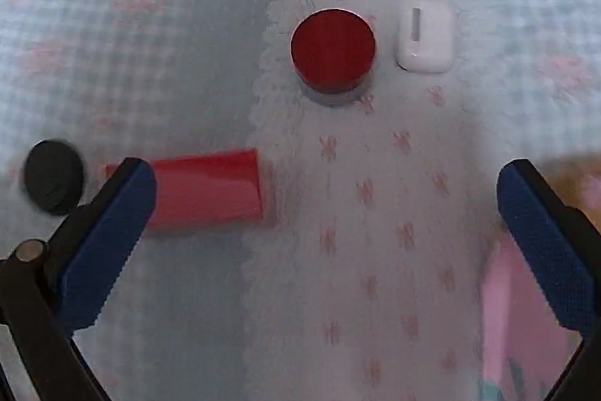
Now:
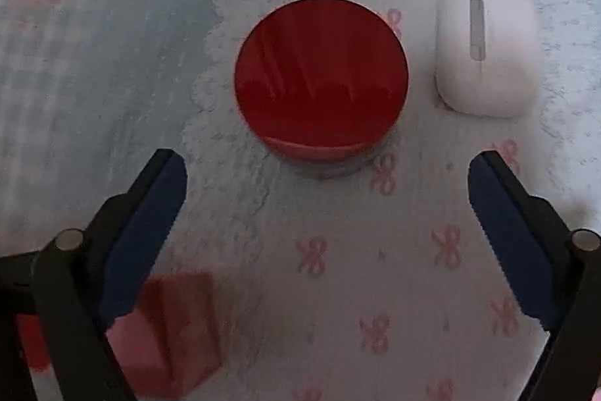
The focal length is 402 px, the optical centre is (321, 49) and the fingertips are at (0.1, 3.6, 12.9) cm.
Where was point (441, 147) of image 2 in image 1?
[398, 89]
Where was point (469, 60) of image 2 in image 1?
[411, 41]
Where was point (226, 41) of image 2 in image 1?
[276, 34]
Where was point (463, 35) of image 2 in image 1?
[408, 28]
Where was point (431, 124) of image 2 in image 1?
[392, 77]
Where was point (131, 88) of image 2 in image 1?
[218, 62]
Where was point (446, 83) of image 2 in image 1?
[399, 55]
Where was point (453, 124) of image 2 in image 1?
[405, 77]
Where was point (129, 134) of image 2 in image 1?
[219, 89]
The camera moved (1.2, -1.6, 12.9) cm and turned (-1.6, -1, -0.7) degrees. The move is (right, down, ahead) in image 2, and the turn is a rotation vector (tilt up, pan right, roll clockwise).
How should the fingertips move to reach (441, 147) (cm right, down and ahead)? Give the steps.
Match in image 1: (398, 89)
Lens distortion: small
Without the rotation = (398, 89) rotated by (1.6, 1, 0.7) degrees = (405, 79)
Disparity in y = 79 - 147 = -68 px
Pixels from centre = 79 - 49 = 30 px
Depth = (focal length * move down - pixels from centre * move ahead) / disparity = (402 * (-1.6) - 30 * 12.9) / (-68) = (-643.2 - 387) / (-68) = -1030.2 / (-68) = 15.2 cm
Right of the camera: about 4.7 cm
Down from the camera: about 3.9 cm
From the fingertips = (right, down, depth) - fingertips = (4.7, 3.9, 15.2) - (0.1, 3.6, 12.9) = (4.6, 0.3, 2.3) cm
Between the fingers? no
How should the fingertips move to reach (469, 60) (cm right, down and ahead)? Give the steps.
Match in image 1: (411, 41)
Lens distortion: too large to triangulate
Depth: about 14.3 cm
Right of the camera: about 5.5 cm
Down from the camera: about 0.4 cm
From the fingertips = (right, down, depth) - fingertips = (5.5, 0.4, 14.3) - (0.1, 3.6, 12.9) = (5.4, -3.2, 1.4) cm
Between the fingers? no
